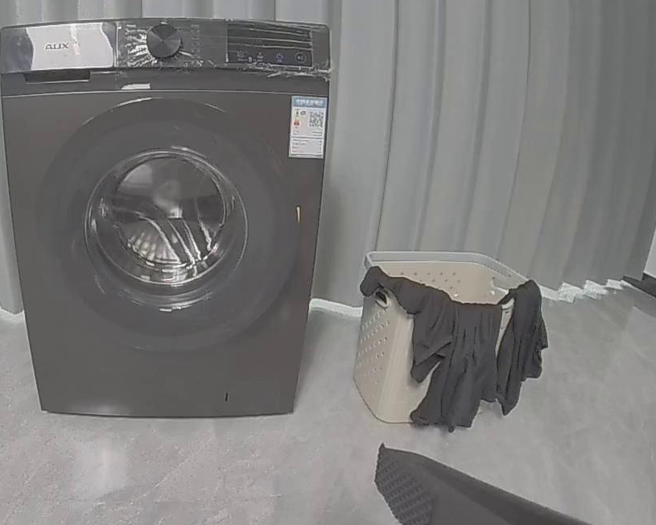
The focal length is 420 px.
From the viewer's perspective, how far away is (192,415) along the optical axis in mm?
890

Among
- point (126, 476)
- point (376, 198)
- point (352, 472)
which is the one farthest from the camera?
point (376, 198)

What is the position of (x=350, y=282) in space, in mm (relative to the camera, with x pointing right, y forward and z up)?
(82, 1554, -71)

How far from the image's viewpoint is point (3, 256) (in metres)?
1.05

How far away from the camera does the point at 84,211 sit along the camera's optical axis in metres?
0.64

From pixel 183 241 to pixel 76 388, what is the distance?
414 mm

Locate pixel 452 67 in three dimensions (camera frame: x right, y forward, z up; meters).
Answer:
(0.475, 1.459, 0.671)

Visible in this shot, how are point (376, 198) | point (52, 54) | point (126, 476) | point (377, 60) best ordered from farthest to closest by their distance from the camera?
point (376, 198) → point (377, 60) → point (126, 476) → point (52, 54)

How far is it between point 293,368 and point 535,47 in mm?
1557

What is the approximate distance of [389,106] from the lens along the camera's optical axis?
1.35 metres

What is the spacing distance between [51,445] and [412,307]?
0.81m

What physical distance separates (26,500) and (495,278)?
120.0 cm

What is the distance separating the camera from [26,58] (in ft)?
1.72

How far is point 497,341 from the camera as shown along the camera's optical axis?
3.318 feet

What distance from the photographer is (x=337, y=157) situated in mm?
1430

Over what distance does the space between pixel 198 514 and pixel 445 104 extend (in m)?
1.46

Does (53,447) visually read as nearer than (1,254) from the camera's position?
Yes

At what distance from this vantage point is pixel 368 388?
3.517ft

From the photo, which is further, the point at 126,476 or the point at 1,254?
the point at 1,254

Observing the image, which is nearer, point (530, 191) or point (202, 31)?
point (202, 31)

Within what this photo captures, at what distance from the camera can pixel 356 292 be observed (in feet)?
5.11

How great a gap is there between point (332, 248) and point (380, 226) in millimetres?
199

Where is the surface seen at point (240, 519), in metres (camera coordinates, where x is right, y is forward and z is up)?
(-0.130, 0.693, -0.471)
